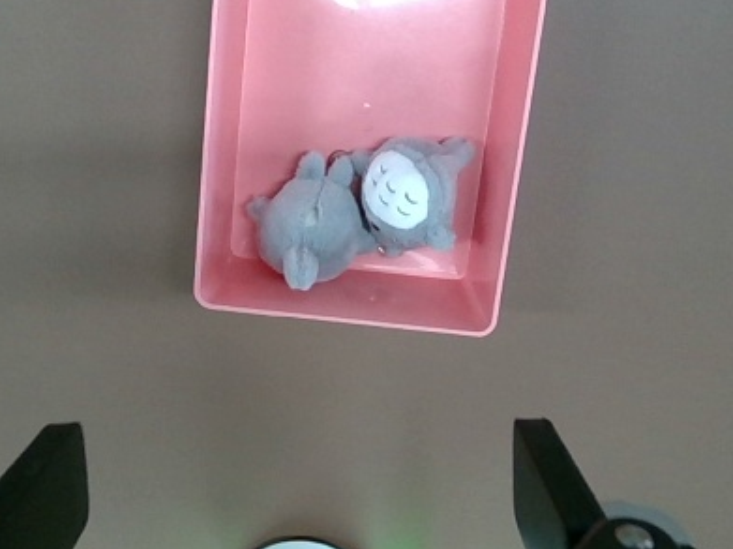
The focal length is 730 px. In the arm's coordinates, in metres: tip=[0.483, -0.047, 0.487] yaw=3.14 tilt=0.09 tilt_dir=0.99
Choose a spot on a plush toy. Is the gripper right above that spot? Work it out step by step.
Plush toy: at (312, 227)
Spot straight below the gripper: (355, 132)
Offset right in the picture ≈ -0.035 m
Offset up in the picture ≈ -0.068 m
Picture right, in the arm's axes = (cos(yaw), sin(yaw)) = (cos(3.14), sin(3.14)) = (-1.000, 0.002)
Picture up, in the arm's axes = (-sin(yaw), cos(yaw)) = (-0.002, -1.000)
Move = offset right * picture right + offset up * picture up = -0.035 * (-1.000, 0.002) + (-0.068) * (-0.002, -1.000) = (0.035, 0.068) m
Goal = tip + move = (0.483, -0.047) + (0.035, 0.068) = (0.518, 0.021) m
Length of the move = sqrt(0.035^2 + 0.068^2) = 0.076 m
Lined up (within 0.02 m)? 0.076 >= 0.02, so no
